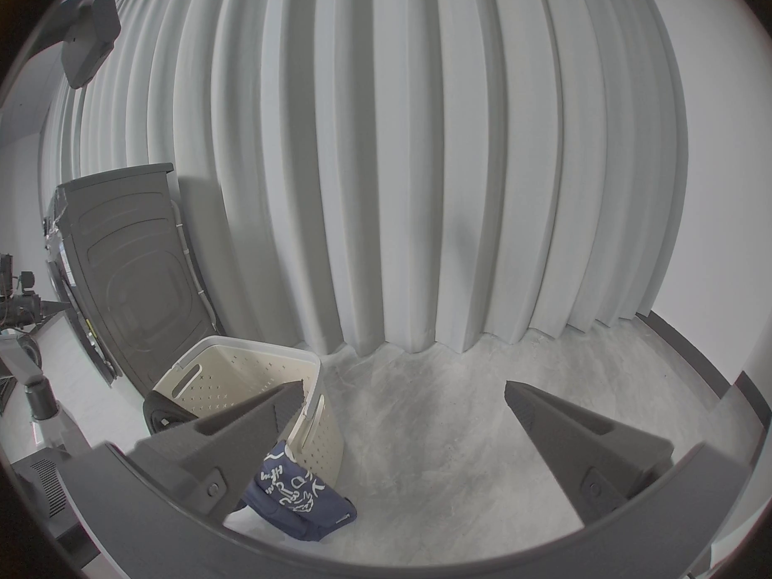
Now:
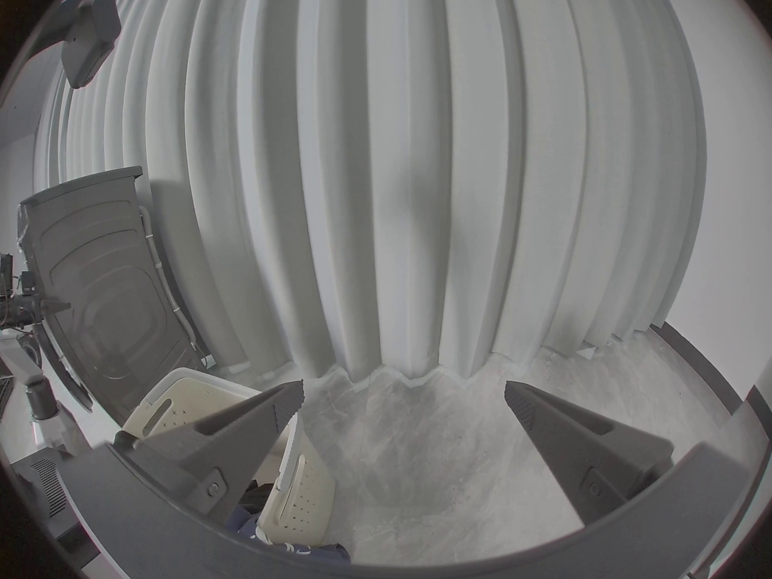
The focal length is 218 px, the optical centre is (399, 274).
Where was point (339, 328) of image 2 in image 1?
[348, 307]
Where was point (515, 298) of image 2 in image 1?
[502, 283]
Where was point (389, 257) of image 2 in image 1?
[392, 245]
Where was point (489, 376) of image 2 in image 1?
[481, 354]
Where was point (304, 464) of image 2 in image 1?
[323, 405]
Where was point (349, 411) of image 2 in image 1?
[356, 383]
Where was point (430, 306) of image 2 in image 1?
[426, 288]
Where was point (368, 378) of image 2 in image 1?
[373, 355]
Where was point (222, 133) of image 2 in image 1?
[248, 138]
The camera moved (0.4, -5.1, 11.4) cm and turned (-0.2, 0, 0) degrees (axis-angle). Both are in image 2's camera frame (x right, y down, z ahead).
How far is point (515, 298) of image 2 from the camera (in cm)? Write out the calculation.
In image 1: (502, 283)
Lens distortion: too large to triangulate
Depth by eye ≈ 68.6 cm
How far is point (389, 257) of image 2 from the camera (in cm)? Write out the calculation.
In image 1: (392, 245)
Lens distortion: small
Corrected for the turn = (392, 245) rotated by (0.2, 0, 0) degrees = (392, 244)
Shift in y = 244 - 257 = -13 px
Pixels from centre = 244 - 274 = -30 px
Depth = (focal length * move down - pixels from centre * move ahead) / shift = (218 * (-5.1) - (-30) * 11.4) / (-13) = (-1111.8 - (-342)) / (-13) = -769.8 / (-13) = 59.2 cm
